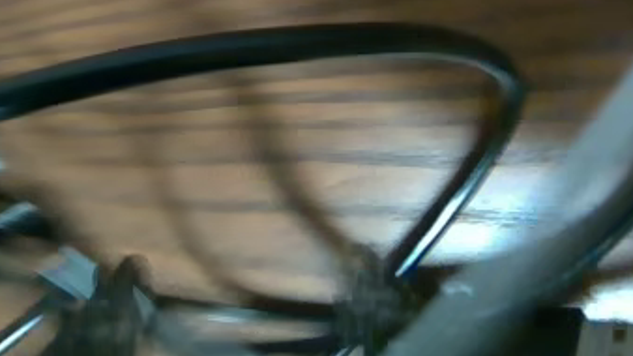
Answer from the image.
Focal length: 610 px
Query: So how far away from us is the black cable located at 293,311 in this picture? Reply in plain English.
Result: Roughly 0.149 m from the viewpoint.
